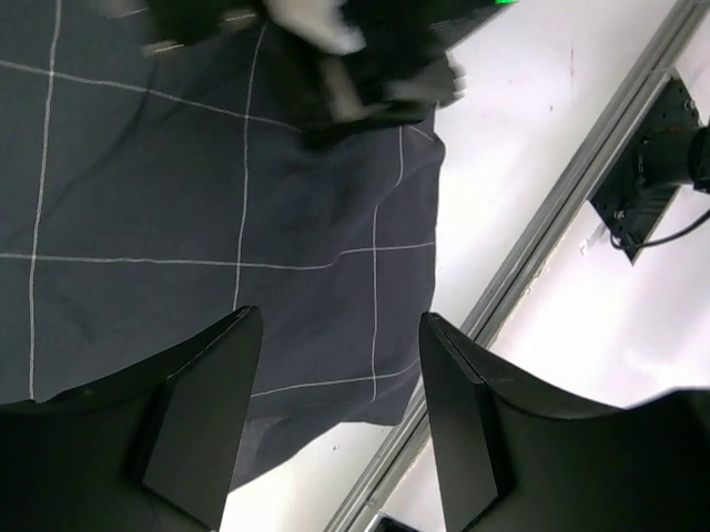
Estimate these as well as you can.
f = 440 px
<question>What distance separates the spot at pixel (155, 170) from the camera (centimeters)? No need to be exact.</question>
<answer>22</answer>
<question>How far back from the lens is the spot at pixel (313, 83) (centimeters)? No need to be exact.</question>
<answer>15</answer>
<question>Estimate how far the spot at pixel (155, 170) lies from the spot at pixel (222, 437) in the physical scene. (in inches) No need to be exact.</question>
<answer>6</answer>
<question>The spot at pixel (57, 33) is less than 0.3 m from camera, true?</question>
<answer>Yes</answer>
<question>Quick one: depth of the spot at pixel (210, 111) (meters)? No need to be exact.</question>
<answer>0.23</answer>
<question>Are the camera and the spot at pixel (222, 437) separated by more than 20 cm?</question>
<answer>No</answer>
